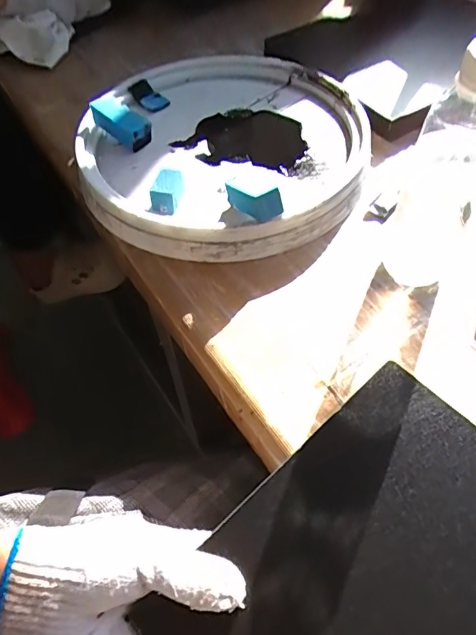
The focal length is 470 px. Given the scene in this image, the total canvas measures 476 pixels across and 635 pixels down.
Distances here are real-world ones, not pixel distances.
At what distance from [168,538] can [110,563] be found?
43 mm

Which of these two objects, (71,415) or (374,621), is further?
(71,415)

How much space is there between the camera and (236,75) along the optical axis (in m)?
0.542

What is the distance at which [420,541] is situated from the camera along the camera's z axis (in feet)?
0.903

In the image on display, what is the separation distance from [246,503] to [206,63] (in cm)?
49.3

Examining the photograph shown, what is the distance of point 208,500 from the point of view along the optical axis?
38.5 cm

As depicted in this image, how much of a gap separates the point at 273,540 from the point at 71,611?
0.119m

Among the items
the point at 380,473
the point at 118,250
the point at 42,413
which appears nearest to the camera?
the point at 380,473

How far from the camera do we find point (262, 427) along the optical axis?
0.336 m

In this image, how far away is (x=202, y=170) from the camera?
456 millimetres

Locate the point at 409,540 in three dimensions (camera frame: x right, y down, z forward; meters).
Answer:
(0.101, 0.131, 0.276)

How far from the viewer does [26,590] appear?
0.252 m

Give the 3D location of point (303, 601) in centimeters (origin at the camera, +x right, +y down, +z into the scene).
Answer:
(3.8, 16.3, 26.9)

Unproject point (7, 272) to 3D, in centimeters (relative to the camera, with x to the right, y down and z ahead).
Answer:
(-50.0, -9.8, 101.8)

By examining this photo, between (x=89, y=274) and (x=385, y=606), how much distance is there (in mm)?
901

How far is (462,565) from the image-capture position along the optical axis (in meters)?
0.267

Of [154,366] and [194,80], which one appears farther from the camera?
[154,366]

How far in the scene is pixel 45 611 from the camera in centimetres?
25.2

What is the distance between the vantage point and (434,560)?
26.9cm

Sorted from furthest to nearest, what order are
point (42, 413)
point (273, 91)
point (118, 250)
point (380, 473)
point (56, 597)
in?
1. point (42, 413)
2. point (273, 91)
3. point (118, 250)
4. point (380, 473)
5. point (56, 597)

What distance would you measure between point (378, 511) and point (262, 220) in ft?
0.775

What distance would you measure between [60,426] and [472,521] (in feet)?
3.325

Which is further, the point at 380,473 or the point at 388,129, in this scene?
the point at 388,129
